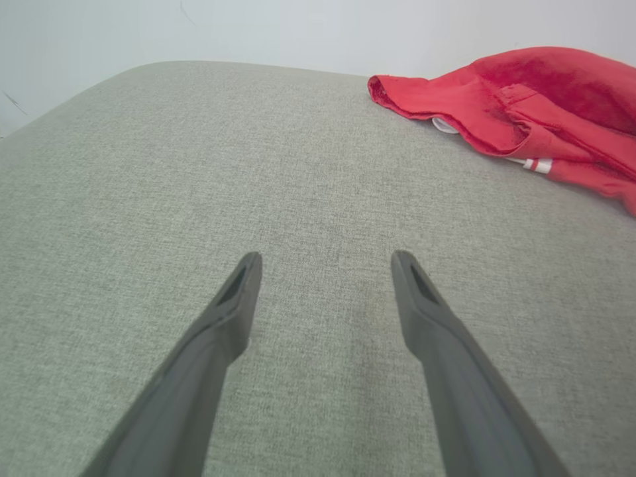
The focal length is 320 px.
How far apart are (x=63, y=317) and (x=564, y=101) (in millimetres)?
395

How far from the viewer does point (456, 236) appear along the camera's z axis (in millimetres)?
193

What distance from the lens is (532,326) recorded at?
157 mm

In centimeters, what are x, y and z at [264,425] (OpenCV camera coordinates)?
(-2.3, 7.8, 13.1)

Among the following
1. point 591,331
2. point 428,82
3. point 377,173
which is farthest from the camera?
point 428,82

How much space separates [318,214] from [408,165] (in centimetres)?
8.5

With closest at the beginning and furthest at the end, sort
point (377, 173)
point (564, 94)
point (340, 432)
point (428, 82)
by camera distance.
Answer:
point (340, 432)
point (377, 173)
point (564, 94)
point (428, 82)

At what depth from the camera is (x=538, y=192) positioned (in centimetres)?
22.3

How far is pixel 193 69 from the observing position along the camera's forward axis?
15.26 inches

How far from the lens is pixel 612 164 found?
228mm

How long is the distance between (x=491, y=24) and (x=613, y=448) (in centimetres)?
58.9

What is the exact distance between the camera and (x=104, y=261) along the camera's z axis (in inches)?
6.93

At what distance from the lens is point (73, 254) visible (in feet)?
0.59

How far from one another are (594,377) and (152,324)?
0.698ft

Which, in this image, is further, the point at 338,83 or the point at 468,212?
the point at 338,83

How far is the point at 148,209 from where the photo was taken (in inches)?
7.91

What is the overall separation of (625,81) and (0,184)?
470 millimetres

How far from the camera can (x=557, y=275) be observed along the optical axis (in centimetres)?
17.7

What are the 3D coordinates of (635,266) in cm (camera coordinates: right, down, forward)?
(19.0, 1.7, 18.3)

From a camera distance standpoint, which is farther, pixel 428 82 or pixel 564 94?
pixel 428 82

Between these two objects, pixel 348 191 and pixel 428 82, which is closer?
pixel 348 191

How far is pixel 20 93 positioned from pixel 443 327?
95.9cm

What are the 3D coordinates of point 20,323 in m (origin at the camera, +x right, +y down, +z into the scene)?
(-0.147, 0.042, 0.153)
